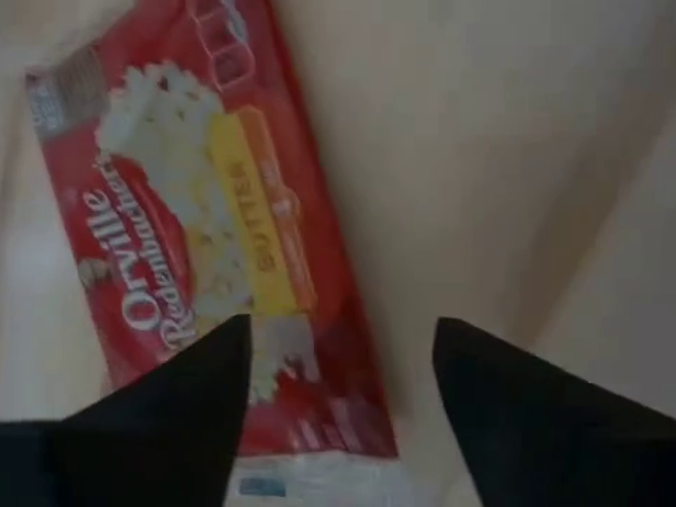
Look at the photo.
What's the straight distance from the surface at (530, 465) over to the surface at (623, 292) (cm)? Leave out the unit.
7.0
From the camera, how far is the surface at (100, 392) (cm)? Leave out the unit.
18.9
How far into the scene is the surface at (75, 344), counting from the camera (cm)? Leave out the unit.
18.9
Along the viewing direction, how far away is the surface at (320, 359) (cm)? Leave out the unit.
13.6
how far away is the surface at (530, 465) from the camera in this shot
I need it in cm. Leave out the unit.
7.0
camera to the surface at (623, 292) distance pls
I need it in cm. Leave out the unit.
12.0
